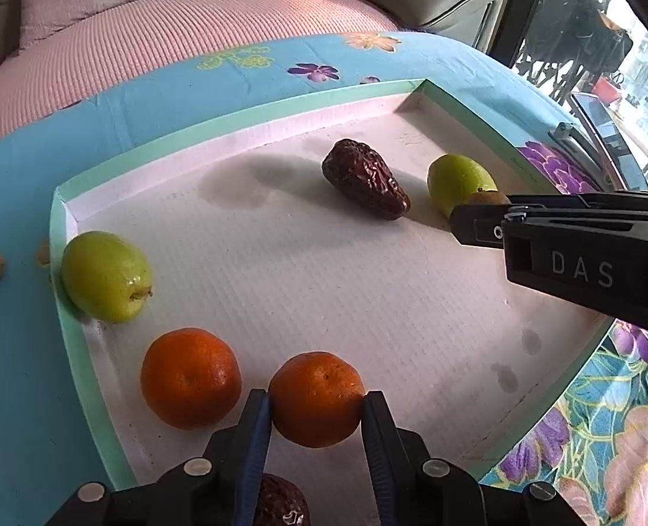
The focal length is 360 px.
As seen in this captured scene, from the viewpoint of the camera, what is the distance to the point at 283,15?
41.9cm

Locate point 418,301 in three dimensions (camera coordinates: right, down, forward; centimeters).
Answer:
(4.7, 1.9, 17.7)

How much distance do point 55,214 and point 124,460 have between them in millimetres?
132

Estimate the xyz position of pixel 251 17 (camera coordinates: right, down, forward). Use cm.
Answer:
(-9.4, -34.0, 40.3)

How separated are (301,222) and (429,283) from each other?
0.248ft

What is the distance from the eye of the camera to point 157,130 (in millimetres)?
240

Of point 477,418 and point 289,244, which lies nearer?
point 477,418

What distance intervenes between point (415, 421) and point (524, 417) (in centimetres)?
5.6

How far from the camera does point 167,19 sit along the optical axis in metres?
0.390

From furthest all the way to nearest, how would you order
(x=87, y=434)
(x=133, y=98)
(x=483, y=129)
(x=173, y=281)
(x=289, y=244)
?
(x=133, y=98)
(x=483, y=129)
(x=289, y=244)
(x=173, y=281)
(x=87, y=434)

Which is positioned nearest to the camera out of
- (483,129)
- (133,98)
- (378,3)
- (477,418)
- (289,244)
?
(477,418)

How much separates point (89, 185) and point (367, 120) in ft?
0.656

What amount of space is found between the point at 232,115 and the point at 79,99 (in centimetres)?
24.9

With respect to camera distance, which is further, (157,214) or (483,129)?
(483,129)

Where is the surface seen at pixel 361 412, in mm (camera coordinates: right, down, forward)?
(13, 50, 113)

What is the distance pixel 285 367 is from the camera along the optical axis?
0.121 meters

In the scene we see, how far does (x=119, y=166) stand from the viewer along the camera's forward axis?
18.0 cm

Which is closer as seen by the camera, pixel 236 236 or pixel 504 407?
pixel 504 407

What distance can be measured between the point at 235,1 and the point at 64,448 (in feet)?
1.890

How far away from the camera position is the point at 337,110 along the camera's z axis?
0.811 feet

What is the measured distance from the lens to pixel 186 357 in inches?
4.53

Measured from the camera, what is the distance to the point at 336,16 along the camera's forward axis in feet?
1.472

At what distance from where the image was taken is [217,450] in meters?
0.080
